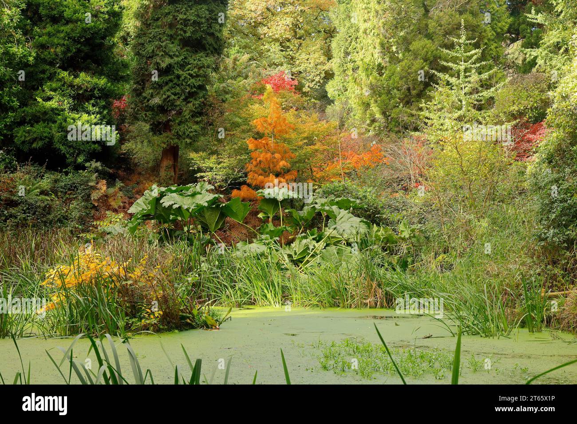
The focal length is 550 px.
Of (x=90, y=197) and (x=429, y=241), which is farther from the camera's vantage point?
(x=90, y=197)

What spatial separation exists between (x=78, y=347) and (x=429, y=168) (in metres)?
7.25

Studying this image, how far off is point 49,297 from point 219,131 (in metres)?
9.94

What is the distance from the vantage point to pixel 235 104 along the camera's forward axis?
48.3ft

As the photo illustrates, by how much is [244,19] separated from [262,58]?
219cm

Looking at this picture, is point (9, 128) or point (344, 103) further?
point (344, 103)

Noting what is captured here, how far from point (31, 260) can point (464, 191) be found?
230 inches

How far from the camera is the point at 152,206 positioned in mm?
7609

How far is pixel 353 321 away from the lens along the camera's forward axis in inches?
189

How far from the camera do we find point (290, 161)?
13227 millimetres

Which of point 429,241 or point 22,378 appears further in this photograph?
point 429,241

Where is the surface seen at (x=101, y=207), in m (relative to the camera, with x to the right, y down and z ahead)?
(-4.32, -0.10, 12.82)

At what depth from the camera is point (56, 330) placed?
13.6 ft

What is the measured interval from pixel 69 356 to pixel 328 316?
261 centimetres

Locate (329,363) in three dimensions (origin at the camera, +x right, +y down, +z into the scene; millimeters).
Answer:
(233, 854, 3113)

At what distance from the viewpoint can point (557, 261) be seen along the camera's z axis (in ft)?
17.6

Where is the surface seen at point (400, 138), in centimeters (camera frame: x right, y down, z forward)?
(337, -222, 1667)

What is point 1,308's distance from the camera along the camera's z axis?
171 inches

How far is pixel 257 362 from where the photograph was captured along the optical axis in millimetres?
3131

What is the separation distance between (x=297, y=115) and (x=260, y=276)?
8.97 meters

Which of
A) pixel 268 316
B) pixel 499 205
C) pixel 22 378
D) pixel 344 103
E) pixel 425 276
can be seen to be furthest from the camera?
pixel 344 103

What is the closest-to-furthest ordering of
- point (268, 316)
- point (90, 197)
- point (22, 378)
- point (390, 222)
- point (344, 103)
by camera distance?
1. point (22, 378)
2. point (268, 316)
3. point (390, 222)
4. point (90, 197)
5. point (344, 103)

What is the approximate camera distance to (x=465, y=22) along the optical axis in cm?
1767
